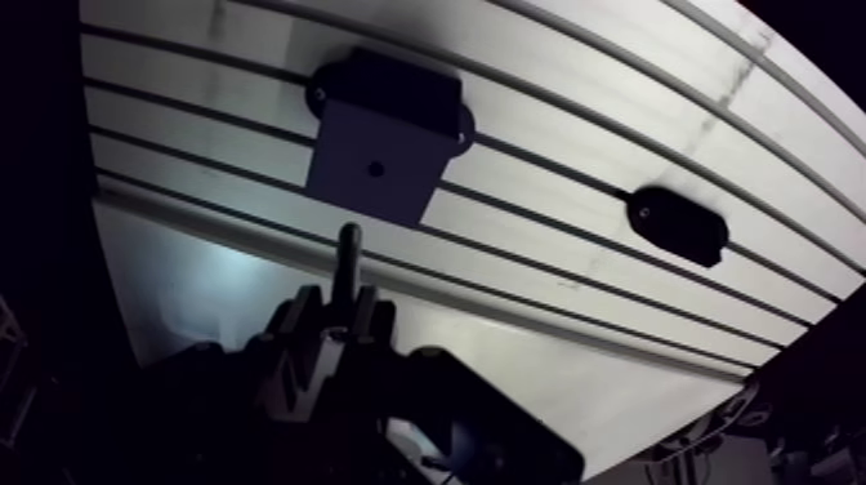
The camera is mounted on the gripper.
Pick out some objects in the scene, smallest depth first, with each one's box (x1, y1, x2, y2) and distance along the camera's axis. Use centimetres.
black plastic part: [331, 223, 362, 311]; 17.7 cm
dark box with hole: [307, 49, 474, 227]; 25.9 cm
black plastic part: [304, 49, 476, 156]; 27.6 cm
black plastic part: [626, 187, 729, 267]; 34.9 cm

